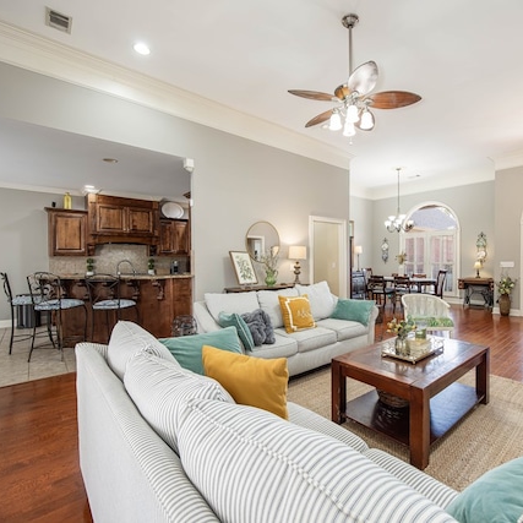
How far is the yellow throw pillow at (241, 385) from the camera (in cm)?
122.9
